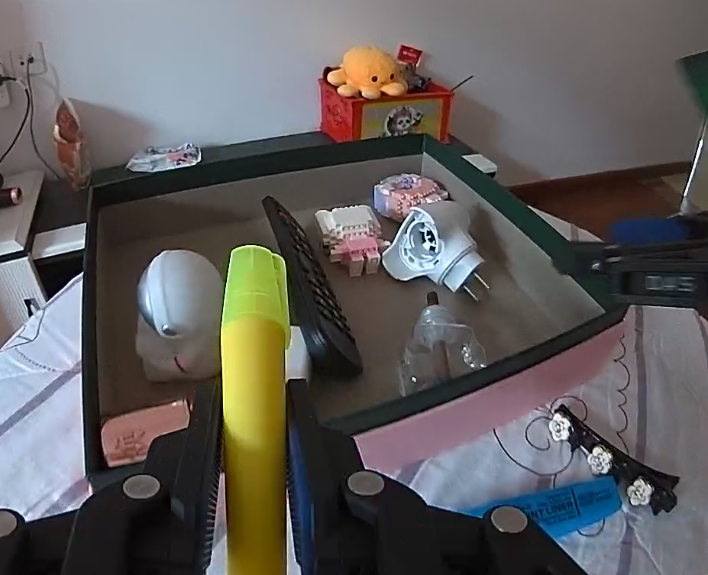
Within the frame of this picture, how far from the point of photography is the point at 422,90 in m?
1.257

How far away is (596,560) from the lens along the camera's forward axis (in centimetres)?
17.9

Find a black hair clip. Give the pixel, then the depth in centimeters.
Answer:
(612, 462), 21.1 centimeters

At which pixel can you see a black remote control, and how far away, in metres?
[311, 291], 0.254 metres

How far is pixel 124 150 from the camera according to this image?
1.126m

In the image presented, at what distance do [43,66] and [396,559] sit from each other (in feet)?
4.156

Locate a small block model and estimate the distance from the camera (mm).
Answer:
[353, 246], 315 mm

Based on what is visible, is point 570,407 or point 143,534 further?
point 570,407

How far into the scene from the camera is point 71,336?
0.256 metres

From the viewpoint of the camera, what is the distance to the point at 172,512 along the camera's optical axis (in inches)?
2.65

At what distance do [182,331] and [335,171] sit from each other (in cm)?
21.0

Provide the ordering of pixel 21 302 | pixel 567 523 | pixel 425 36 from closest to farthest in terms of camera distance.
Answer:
pixel 567 523 → pixel 21 302 → pixel 425 36

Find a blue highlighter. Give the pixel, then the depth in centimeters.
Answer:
(548, 508), 19.1 centimeters

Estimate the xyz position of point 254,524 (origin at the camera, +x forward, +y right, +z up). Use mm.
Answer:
(88, -18, -50)

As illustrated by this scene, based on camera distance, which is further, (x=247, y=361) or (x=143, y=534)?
(x=247, y=361)

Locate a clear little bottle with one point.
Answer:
(441,350)

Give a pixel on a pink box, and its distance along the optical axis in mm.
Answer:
[478,421], 220 mm

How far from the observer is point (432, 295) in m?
0.293

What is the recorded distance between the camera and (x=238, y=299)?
112 millimetres

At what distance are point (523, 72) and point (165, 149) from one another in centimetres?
130.7

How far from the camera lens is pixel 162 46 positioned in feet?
3.312

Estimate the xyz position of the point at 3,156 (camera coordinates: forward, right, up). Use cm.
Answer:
(95.4, -90.8, 35.2)

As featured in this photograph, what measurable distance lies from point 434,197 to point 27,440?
0.326 meters
